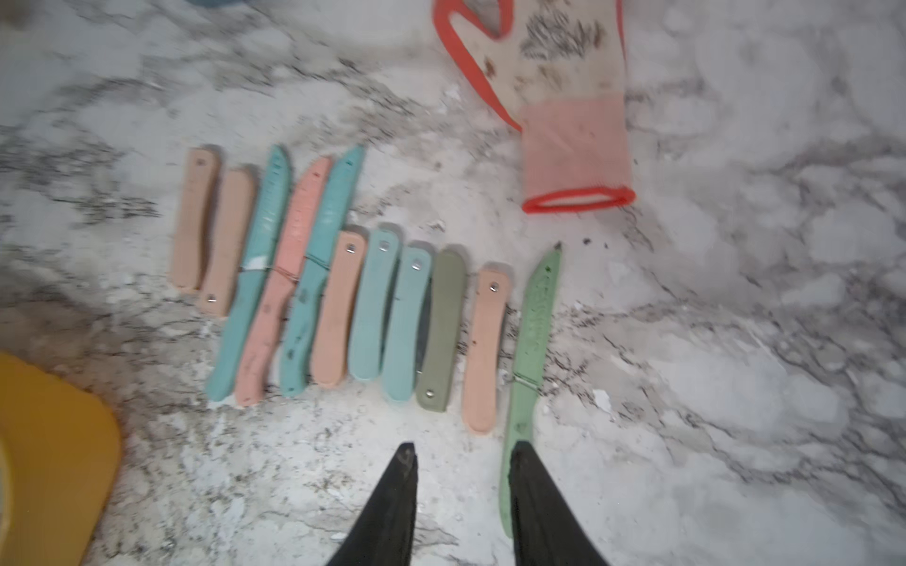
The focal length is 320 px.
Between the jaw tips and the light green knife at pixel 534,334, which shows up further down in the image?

the jaw tips

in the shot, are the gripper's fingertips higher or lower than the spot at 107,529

higher

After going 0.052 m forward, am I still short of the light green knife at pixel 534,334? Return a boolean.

true

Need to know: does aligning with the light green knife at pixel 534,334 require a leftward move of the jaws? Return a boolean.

false

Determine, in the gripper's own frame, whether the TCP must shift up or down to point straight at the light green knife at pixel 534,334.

down

